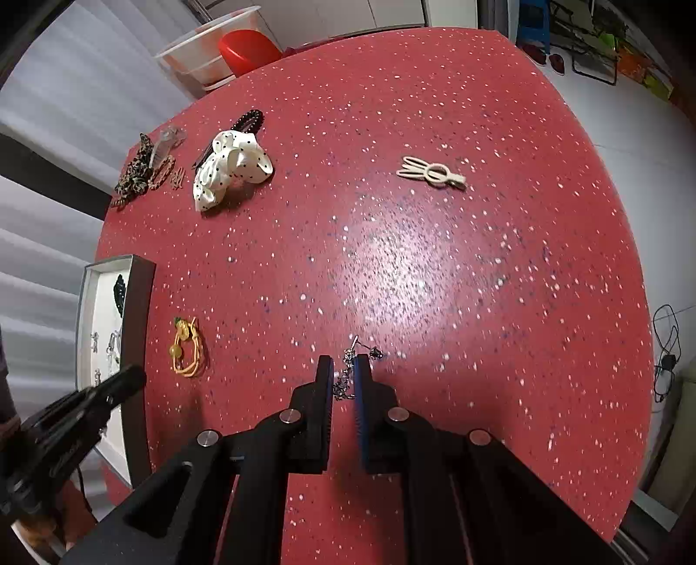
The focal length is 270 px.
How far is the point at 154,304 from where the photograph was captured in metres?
0.25

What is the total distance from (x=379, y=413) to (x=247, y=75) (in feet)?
1.62

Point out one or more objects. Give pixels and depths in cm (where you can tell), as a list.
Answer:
- red table (435,260): 17.5 cm
- silver chain (346,378)

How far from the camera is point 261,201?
0.23 meters

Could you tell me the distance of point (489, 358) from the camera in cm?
15.3

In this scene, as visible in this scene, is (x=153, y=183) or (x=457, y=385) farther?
(x=153, y=183)

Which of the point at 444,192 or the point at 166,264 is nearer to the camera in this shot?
the point at 444,192

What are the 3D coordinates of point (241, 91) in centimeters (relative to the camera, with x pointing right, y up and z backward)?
(-15.1, 31.3, -29.8)

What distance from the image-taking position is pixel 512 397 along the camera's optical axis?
14.3cm

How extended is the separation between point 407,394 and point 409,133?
21.3 cm

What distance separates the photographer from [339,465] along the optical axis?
0.17 meters

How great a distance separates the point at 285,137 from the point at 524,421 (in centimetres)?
32.6

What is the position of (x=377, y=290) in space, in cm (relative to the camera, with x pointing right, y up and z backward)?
(2.5, 0.5, -18.3)

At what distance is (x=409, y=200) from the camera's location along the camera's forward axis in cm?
18.8

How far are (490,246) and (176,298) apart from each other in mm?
288

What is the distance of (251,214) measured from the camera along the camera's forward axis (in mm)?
229

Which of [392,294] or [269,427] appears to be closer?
[269,427]

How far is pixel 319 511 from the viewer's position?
0.16 m
